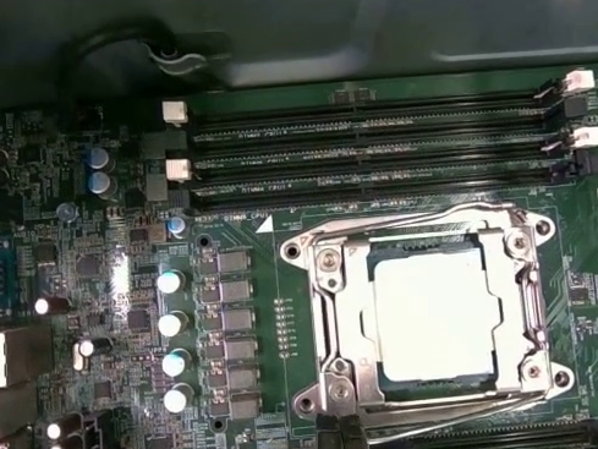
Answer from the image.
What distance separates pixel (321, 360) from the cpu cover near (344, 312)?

1.9 centimeters.

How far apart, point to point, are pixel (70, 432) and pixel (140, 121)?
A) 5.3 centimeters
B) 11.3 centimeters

B) 11.3 centimeters

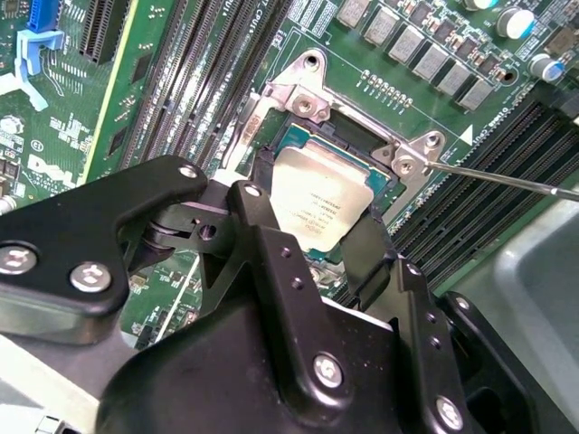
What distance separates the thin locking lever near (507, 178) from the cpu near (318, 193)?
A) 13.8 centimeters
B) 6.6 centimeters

B) 6.6 centimeters

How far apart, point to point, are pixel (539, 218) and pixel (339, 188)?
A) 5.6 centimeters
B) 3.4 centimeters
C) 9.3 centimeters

C) 9.3 centimeters

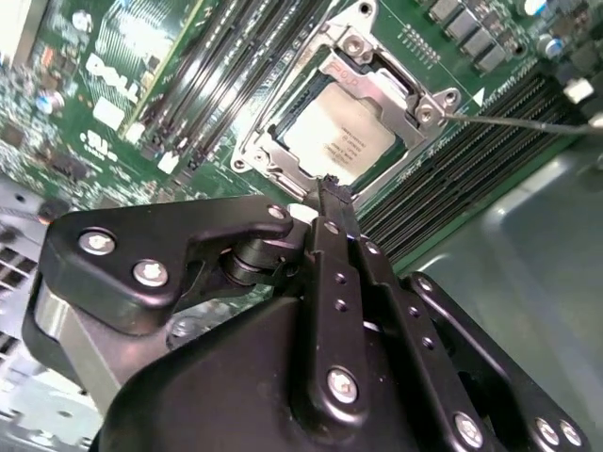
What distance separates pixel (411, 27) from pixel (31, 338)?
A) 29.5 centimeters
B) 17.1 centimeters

B) 17.1 centimeters

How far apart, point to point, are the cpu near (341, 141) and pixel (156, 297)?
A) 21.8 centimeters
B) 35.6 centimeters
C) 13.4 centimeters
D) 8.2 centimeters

C) 13.4 centimeters

